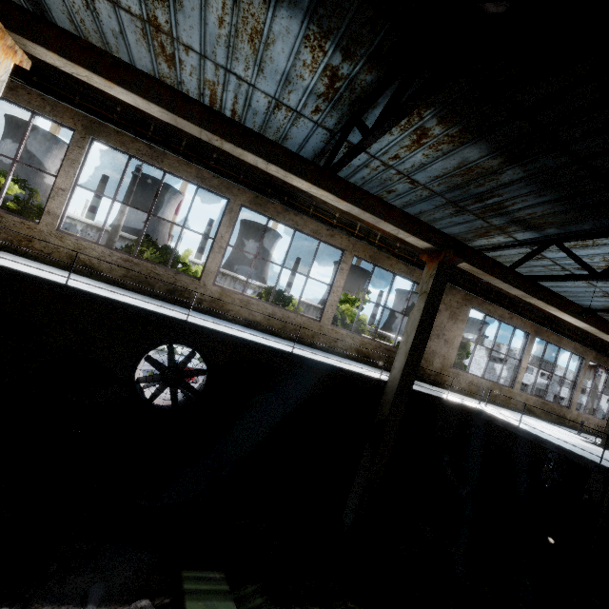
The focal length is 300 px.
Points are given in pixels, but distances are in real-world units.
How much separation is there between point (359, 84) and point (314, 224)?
14.8 feet

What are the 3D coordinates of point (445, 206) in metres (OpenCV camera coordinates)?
(4.28, -2.98, 9.22)

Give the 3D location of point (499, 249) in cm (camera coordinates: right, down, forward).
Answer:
(675, -190, 1055)

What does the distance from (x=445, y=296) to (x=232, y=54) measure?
404 inches

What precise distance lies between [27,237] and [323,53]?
816cm

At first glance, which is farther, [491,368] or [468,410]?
[491,368]

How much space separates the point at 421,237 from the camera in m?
7.75

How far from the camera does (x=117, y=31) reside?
668 cm

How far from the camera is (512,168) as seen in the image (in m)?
6.78

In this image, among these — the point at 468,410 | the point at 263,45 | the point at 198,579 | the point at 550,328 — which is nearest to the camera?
the point at 198,579

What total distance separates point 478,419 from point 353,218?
10019 mm

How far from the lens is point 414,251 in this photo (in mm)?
11242

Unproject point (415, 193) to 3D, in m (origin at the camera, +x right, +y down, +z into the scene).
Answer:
(3.31, -3.31, 9.10)

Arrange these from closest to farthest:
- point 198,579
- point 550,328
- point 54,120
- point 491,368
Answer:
point 198,579, point 54,120, point 550,328, point 491,368

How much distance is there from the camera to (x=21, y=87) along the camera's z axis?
293 inches

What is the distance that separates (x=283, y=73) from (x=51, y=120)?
6135 mm

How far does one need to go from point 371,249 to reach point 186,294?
633 centimetres

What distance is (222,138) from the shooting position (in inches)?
240

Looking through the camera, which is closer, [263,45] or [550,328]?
[263,45]

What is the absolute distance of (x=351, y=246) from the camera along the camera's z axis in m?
10.5

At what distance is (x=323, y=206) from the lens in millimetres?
10000

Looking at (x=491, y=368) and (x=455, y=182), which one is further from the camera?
(x=491, y=368)

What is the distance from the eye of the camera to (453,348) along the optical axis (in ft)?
40.3
